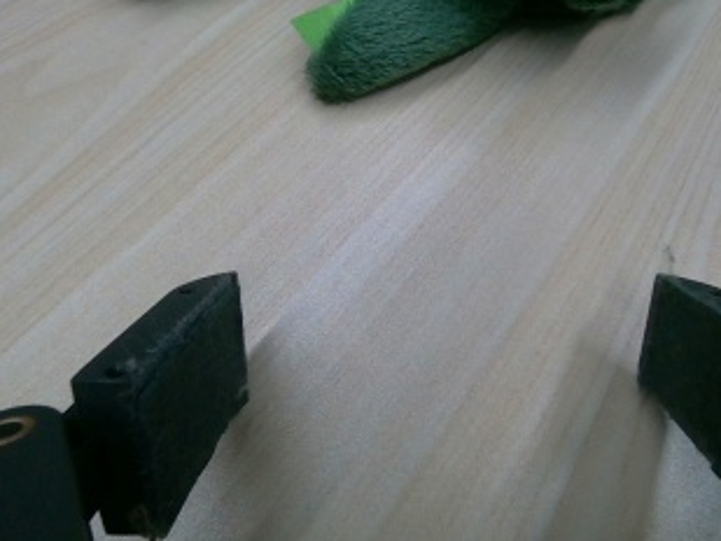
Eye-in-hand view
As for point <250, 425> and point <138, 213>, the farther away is point <138, 213>.
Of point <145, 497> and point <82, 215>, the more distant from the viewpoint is point <82, 215>.
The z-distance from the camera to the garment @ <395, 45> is 5 inches.
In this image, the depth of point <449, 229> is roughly 5 inches.
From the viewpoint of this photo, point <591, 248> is 4 inches away.
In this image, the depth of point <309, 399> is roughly 4 inches.
